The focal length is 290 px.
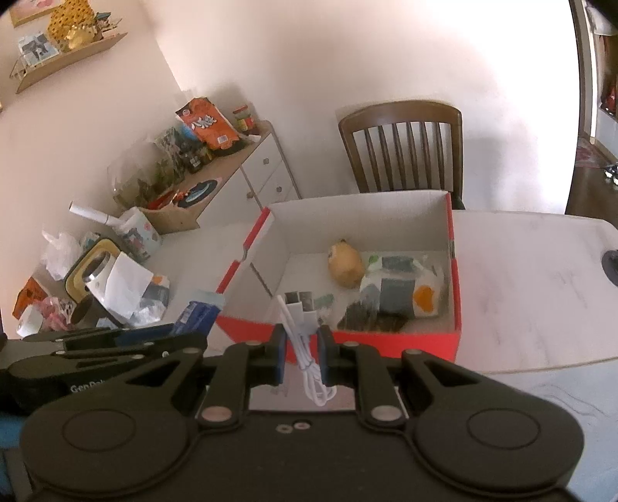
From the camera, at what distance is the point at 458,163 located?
35.01 inches

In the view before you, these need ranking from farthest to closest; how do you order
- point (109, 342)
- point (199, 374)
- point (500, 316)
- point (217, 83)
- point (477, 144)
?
point (217, 83), point (477, 144), point (500, 316), point (109, 342), point (199, 374)

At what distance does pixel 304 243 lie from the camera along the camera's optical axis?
0.490m

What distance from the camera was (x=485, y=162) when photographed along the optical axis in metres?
0.926

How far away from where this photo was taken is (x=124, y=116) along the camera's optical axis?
2.606ft

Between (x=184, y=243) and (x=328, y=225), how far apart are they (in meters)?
0.425

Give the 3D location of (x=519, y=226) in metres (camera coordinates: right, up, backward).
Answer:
(0.363, 0.064, -0.380)

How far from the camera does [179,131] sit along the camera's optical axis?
1029 millimetres

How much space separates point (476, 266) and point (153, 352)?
16.09 inches

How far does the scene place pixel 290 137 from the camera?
1.121 meters

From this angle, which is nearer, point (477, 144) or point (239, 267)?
point (239, 267)

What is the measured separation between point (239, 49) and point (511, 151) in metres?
1.127

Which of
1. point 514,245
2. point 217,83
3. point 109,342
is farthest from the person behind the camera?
point 217,83

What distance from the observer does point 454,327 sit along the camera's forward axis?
22.0 cm

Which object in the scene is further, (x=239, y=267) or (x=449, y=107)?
(x=449, y=107)

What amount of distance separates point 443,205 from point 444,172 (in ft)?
2.524

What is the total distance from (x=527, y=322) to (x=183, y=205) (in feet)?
2.833

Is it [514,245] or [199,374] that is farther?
[514,245]

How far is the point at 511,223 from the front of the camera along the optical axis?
0.390m

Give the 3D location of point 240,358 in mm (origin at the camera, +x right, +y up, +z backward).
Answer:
(-19, -30, -85)

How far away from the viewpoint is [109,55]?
663 millimetres

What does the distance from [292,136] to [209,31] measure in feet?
1.916

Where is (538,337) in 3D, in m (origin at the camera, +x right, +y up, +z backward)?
(0.292, -0.091, -0.260)
